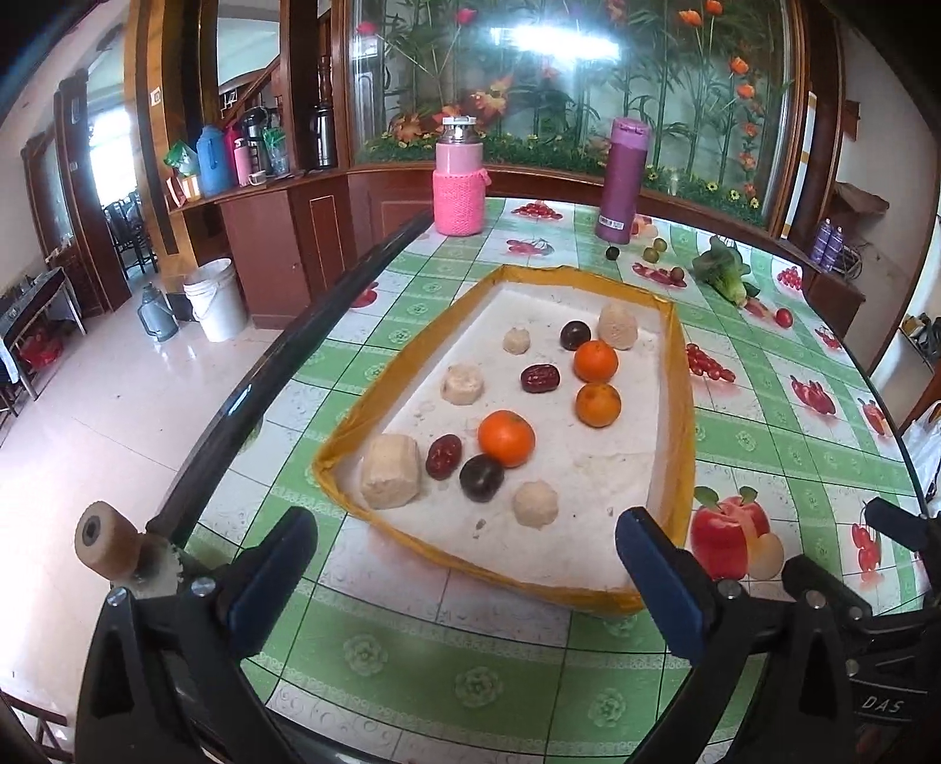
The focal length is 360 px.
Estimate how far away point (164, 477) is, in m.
1.018
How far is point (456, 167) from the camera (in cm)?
42.7
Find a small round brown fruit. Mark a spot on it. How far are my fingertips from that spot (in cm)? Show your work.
Where the fingertips would meet: pixel (464, 498), depth: about 13.1 cm
Small round brown fruit: pixel (481, 476), depth: about 19.7 cm
Forward = object depth - fingertip depth = 19.7 - 13.1 = 6.6 cm
Right of the fingertips: about 1.0 cm
Down from the fingertips: about 0.5 cm
Distance = sqrt(forward^2 + right^2 + down^2) = sqrt(6.6^2 + 1.0^2 + 0.5^2) = 6.7 cm
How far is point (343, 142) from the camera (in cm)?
109.5
